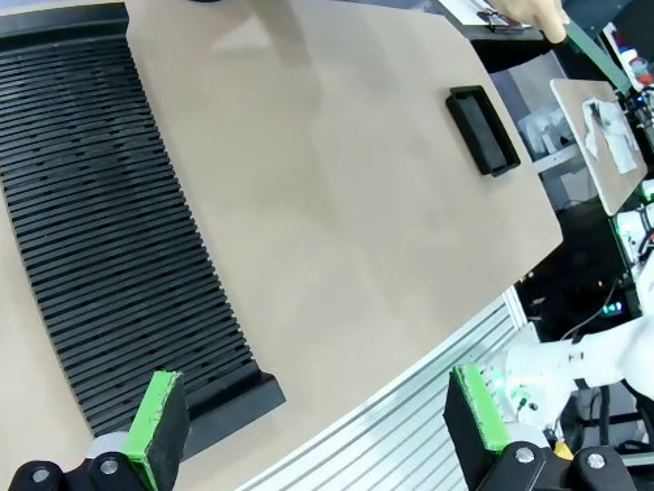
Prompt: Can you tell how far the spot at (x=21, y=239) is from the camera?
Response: approximately 36.7 cm

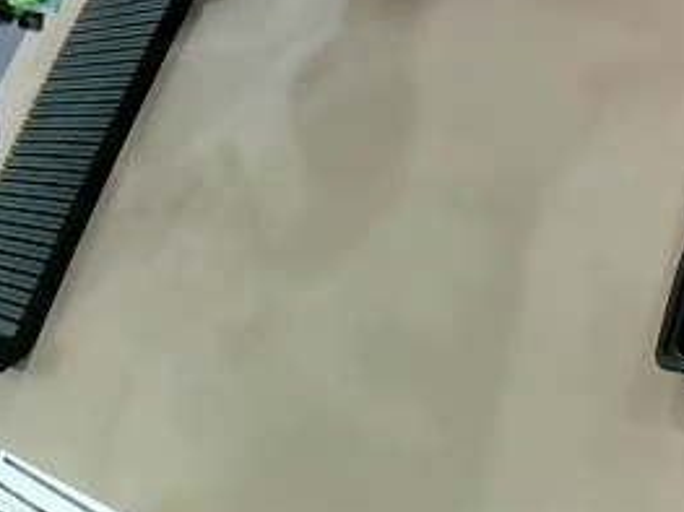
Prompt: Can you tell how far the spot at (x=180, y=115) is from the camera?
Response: approximately 86.6 cm

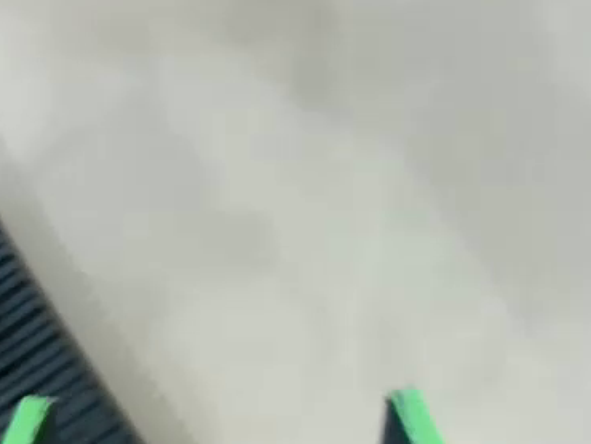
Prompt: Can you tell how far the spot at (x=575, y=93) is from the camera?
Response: approximately 37.0 cm

